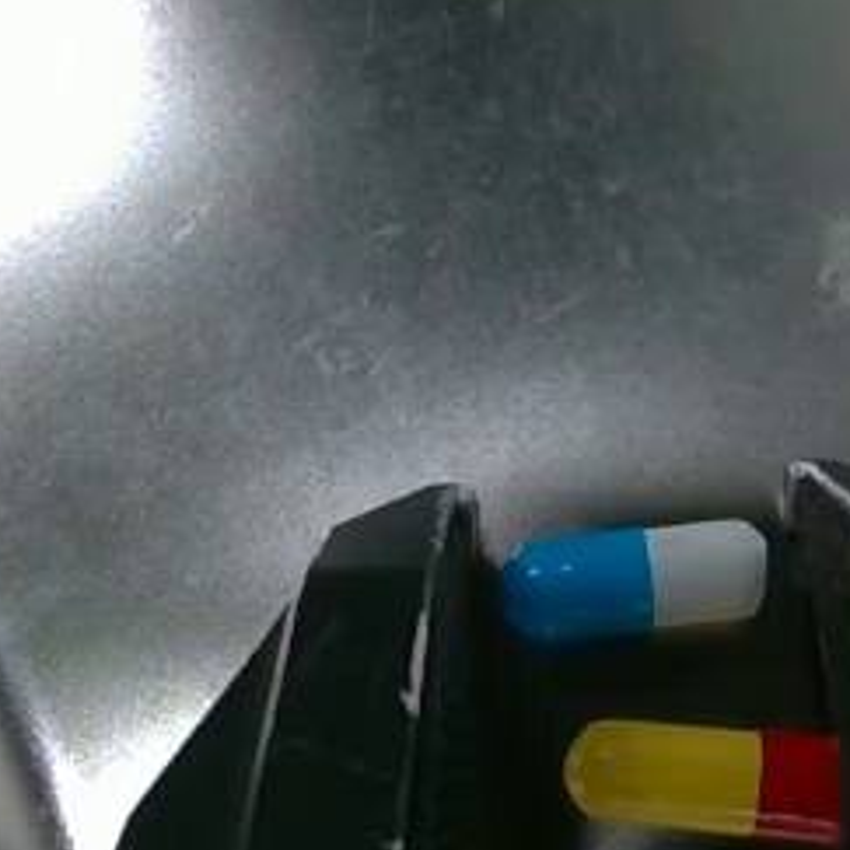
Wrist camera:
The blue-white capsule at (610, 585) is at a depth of 4.0 inches.
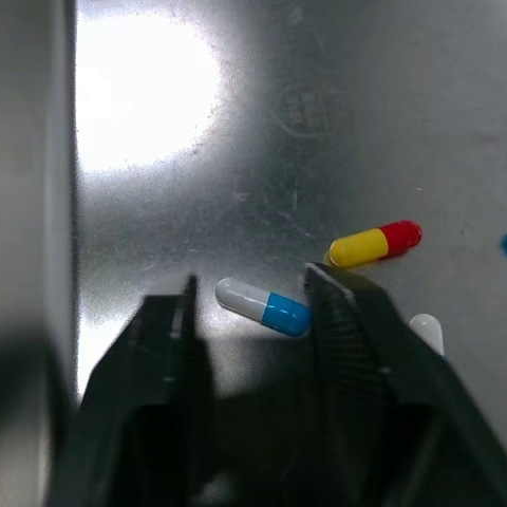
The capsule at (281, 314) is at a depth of 3.9 inches.
